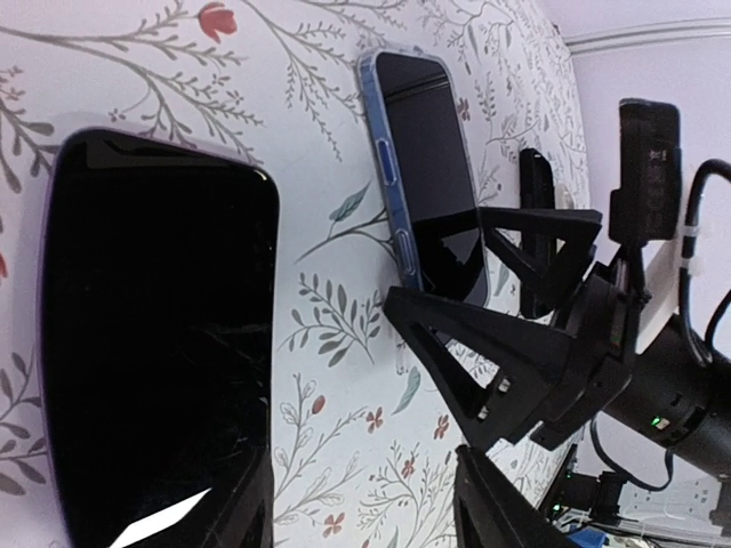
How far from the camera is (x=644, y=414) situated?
5.24 inches

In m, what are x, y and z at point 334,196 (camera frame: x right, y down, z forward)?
(-0.011, -0.028, 0.151)

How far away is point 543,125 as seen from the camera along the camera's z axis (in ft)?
1.237

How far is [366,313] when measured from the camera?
6.53 inches

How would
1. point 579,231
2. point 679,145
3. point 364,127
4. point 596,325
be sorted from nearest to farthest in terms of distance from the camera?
1. point 679,145
2. point 596,325
3. point 364,127
4. point 579,231

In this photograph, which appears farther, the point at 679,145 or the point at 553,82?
the point at 553,82

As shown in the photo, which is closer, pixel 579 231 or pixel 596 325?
pixel 596 325

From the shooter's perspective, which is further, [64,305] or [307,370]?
[307,370]

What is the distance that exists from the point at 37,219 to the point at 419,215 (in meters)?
0.152

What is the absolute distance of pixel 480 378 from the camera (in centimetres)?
25.6

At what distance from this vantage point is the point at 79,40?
2.96 inches

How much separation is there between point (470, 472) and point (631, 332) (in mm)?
94

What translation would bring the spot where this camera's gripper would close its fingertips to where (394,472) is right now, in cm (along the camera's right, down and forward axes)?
(1.7, 5.5, 9.2)

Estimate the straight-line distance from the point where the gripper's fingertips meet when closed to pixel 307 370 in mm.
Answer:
54

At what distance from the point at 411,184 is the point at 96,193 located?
0.132m

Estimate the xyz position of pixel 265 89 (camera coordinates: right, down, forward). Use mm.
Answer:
(-34, -63, 124)

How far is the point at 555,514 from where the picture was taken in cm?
51.9

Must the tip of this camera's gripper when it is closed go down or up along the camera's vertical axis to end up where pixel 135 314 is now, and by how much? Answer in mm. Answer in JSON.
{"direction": "up", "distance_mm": 40}

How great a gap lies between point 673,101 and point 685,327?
0.651 m

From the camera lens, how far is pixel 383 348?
0.576 ft

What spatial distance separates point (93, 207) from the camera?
0.079 meters

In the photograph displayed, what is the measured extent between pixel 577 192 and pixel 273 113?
0.523m

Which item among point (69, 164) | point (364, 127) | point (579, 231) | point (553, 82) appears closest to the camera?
point (69, 164)

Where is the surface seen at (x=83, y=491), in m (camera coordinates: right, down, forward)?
(-0.073, 0.059, 0.073)

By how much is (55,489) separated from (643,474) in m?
0.942

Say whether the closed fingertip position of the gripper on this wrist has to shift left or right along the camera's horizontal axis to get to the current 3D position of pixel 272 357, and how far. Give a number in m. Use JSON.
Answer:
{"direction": "left", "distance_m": 0.031}

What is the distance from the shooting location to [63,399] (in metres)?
0.072
